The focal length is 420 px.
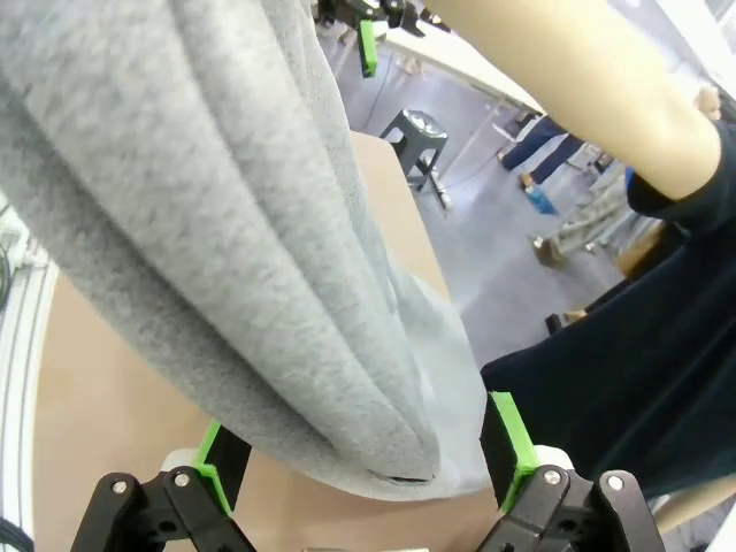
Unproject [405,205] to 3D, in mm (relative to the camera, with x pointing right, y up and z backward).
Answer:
(70, 156, -781)

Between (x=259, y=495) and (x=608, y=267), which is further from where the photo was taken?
(x=608, y=267)

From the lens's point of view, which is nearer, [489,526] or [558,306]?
[489,526]

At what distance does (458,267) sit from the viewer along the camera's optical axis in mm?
2254

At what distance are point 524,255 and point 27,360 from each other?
2727mm

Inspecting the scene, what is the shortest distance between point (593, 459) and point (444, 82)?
451.3cm

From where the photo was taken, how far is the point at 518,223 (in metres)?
2.898

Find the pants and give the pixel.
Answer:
[197,207]

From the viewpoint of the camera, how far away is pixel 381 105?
307.7 cm

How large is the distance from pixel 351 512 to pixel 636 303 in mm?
417

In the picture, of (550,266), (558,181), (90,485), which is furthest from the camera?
(558,181)

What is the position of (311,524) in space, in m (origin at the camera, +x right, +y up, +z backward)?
(-0.059, -0.244, -0.377)

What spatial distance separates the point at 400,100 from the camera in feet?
10.873

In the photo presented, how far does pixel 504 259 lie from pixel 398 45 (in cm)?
148.6

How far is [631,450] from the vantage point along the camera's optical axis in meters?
0.416

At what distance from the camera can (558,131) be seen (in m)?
2.906

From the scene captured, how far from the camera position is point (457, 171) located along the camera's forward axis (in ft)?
9.678

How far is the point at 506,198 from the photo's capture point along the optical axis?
10.073ft
